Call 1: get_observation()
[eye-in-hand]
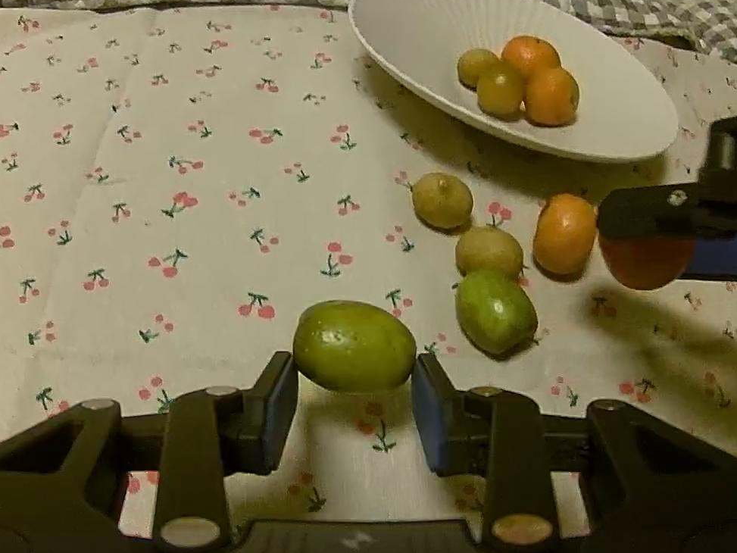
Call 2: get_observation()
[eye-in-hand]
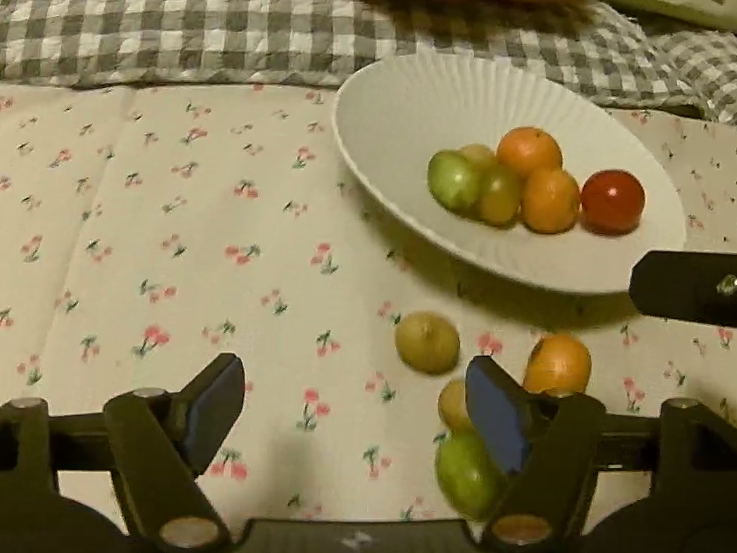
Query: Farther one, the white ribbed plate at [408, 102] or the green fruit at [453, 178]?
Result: the white ribbed plate
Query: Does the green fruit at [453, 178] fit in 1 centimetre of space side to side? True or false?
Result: false
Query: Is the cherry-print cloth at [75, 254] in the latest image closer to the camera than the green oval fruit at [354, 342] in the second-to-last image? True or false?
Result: false
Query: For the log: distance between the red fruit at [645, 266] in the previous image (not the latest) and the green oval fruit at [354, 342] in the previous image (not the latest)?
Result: 10.4 centimetres
